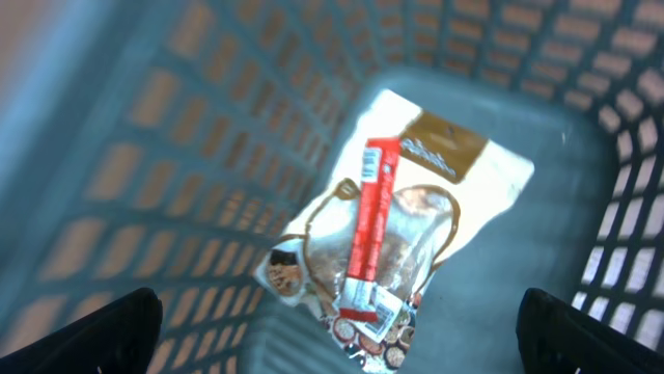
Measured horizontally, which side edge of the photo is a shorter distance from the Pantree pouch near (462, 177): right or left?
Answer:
right
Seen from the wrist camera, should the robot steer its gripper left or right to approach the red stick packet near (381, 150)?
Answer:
right
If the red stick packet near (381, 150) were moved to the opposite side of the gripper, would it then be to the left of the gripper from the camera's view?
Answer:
yes
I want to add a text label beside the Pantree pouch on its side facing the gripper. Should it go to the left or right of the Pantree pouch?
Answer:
left
